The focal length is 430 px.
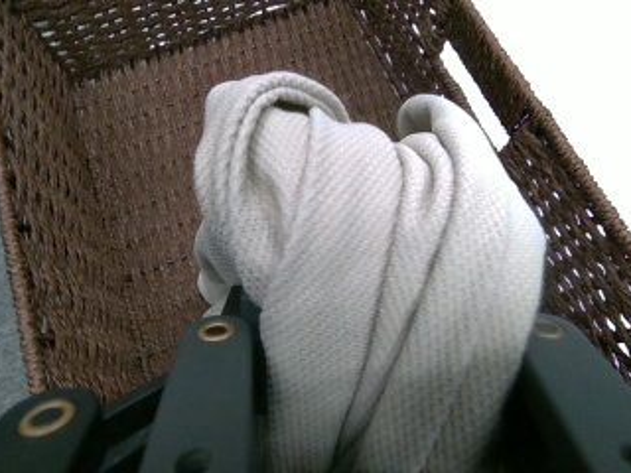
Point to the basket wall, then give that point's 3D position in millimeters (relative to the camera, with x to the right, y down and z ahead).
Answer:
[42,198], at (-147, -21, 227)

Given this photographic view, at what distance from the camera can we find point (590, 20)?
381 mm

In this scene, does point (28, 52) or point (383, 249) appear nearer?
point (383, 249)

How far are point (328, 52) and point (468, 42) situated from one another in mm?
149

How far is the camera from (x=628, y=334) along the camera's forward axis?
207 mm

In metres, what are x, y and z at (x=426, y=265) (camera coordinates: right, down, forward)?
(0.018, 0.005, 0.070)

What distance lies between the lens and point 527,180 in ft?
0.785

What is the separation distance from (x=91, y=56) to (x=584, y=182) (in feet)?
1.171

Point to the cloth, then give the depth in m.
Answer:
(367, 257), 0.072 m

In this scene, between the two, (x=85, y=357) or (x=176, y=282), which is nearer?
(x=85, y=357)

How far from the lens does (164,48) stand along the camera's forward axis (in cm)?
36.0

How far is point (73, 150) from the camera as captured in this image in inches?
12.01

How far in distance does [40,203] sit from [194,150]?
13.0 centimetres

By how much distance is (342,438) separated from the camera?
0.074 metres

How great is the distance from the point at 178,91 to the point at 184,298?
0.173 meters

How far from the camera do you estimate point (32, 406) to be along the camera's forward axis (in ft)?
0.197

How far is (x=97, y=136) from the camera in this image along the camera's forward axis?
1.107 feet

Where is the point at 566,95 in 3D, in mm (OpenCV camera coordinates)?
(210, -118, 356)

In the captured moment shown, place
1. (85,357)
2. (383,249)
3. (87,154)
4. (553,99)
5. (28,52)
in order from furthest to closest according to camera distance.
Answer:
(553,99) > (87,154) > (28,52) > (85,357) > (383,249)
